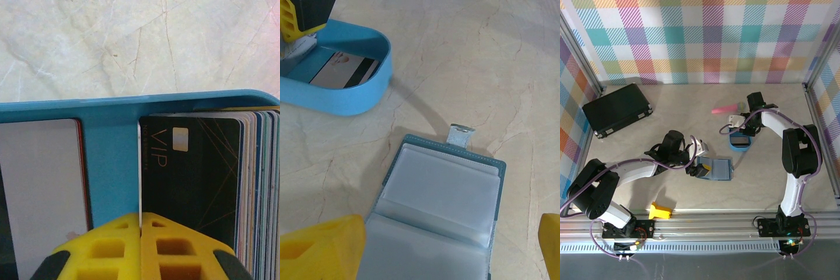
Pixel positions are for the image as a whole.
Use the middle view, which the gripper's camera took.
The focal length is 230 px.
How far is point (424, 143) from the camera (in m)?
0.225
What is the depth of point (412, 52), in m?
0.309
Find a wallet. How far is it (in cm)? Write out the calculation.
Position in the image: (441, 198)
Edges: (373, 205), (496, 223)
Size in the image = sqrt((496 - 373)**2 + (223 - 205)**2) = 124 px
Actual size ~ 10.3 cm
Depth = focal length * actual size / size in the image = 230 * 10.3 / 124 = 19.1 cm
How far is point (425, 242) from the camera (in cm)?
17.1
